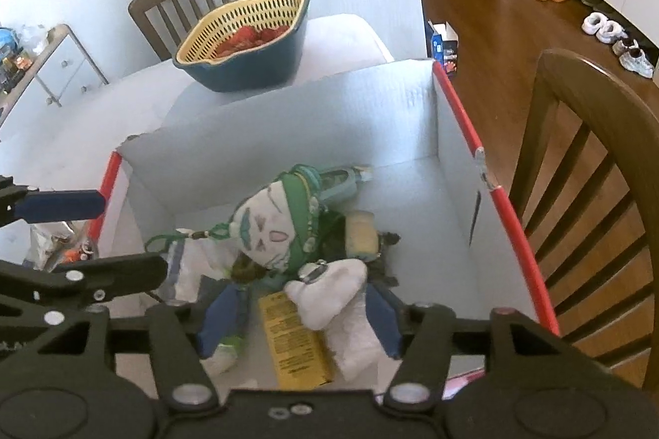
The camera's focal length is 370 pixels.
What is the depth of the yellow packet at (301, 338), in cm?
25.6
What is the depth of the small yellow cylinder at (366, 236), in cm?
25.8
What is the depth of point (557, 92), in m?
0.373
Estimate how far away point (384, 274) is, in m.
0.264
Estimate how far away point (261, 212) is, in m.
0.240
